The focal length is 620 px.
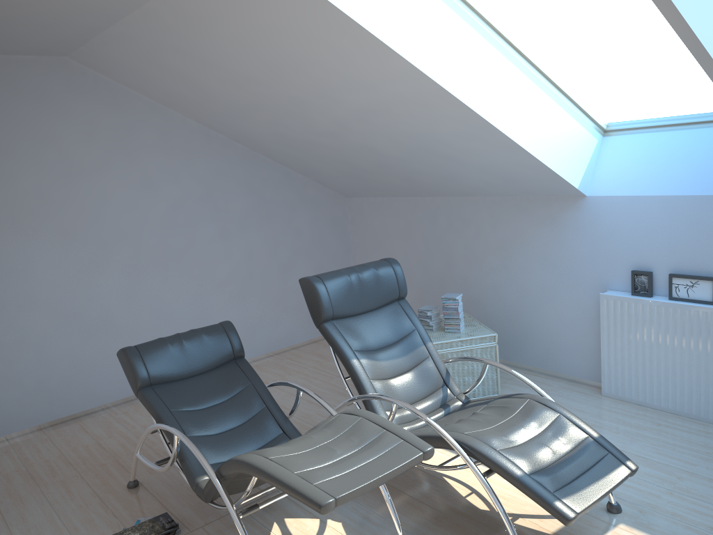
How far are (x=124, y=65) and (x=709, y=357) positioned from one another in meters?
4.65

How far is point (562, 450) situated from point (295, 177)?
415 cm

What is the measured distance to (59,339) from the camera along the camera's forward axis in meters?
5.07

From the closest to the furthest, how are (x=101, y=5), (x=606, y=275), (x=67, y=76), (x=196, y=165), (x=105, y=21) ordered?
(x=101, y=5)
(x=105, y=21)
(x=606, y=275)
(x=67, y=76)
(x=196, y=165)

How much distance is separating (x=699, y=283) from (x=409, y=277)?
2807mm

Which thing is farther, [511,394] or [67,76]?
[67,76]

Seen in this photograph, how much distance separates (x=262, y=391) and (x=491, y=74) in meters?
2.42

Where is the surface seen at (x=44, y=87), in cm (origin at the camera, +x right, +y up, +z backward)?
(-245, 141, -484)

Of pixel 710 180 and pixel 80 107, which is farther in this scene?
pixel 80 107

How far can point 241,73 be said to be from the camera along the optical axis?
4.22m

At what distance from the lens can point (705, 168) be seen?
4.04 metres

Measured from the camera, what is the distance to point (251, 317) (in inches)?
244

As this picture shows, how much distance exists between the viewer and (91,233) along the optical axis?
16.9 feet

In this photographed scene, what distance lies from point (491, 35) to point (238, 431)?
2.82m

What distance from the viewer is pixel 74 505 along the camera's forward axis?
3812mm

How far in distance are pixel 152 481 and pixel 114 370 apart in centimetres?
165

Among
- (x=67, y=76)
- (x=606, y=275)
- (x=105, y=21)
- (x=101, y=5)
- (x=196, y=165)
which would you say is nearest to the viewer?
(x=101, y=5)

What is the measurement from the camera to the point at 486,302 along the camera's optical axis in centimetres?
557

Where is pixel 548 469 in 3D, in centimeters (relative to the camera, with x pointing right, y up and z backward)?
(91, -96, -292)

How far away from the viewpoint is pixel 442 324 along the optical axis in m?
5.17

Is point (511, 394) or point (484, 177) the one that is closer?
point (511, 394)

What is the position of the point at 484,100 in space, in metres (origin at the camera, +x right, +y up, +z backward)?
(0.79, 1.03, -3.80)

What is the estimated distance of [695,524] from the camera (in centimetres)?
308
